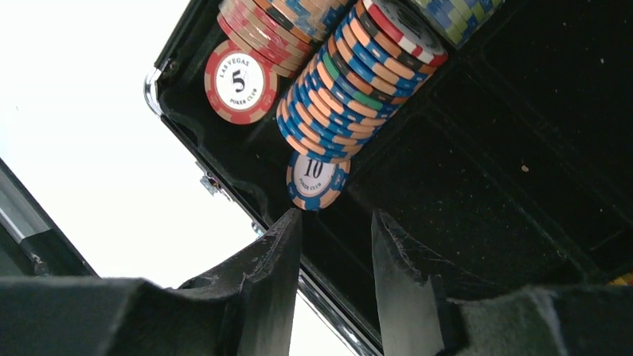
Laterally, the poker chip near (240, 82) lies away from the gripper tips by 4.6 cm left.
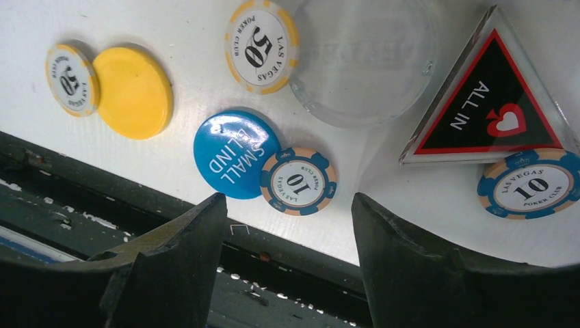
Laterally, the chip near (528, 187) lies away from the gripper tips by 10.3 cm right.
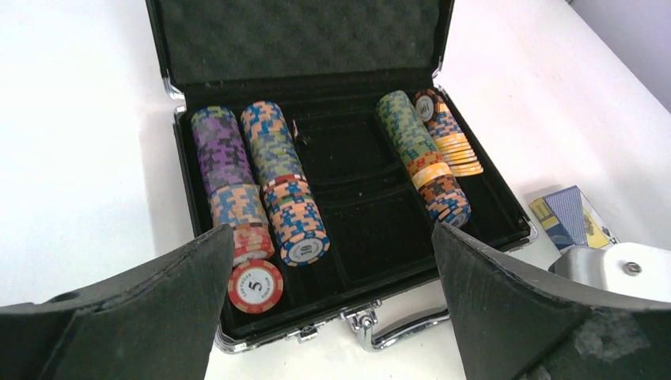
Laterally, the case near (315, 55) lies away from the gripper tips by 2.0 cm left.
